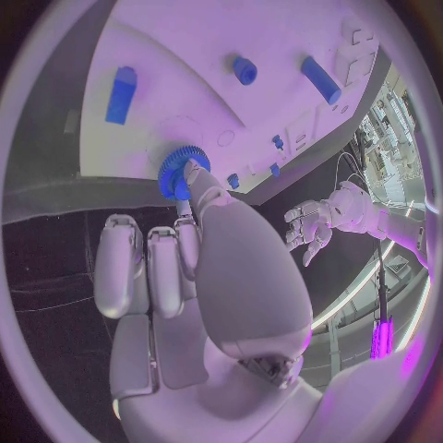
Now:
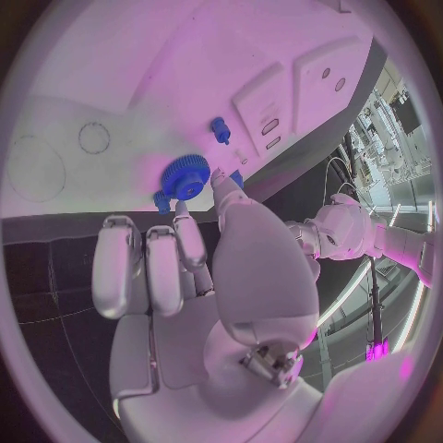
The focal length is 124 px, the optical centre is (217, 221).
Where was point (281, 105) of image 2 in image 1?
[308, 127]
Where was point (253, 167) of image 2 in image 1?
[286, 161]
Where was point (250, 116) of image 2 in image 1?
[292, 135]
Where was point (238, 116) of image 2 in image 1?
[286, 134]
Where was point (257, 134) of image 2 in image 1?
[293, 142]
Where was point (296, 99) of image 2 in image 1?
[316, 123]
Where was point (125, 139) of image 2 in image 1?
[237, 141]
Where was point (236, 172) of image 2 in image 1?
[275, 164]
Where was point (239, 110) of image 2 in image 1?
[288, 132]
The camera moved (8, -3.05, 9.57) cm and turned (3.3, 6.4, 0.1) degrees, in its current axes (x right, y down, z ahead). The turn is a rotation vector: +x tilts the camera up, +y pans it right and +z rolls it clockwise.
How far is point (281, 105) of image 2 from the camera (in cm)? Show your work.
Match in image 1: (308, 127)
Lens distortion: too large to triangulate
Depth ≈ 10.2 cm
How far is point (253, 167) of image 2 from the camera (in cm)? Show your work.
Match in image 1: (286, 161)
Lens distortion: too large to triangulate
Depth ≈ 22.5 cm
